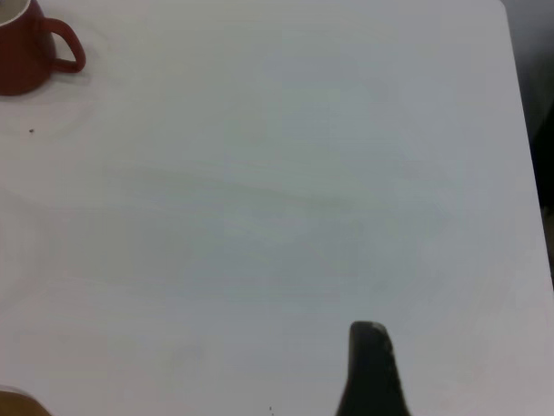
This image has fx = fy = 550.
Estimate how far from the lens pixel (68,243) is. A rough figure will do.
46 cm
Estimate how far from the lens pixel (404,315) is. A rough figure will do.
46 cm
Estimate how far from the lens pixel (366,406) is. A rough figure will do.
9 cm
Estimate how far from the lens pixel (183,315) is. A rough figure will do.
44 cm
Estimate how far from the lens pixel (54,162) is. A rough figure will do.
50 cm
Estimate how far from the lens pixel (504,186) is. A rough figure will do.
53 cm
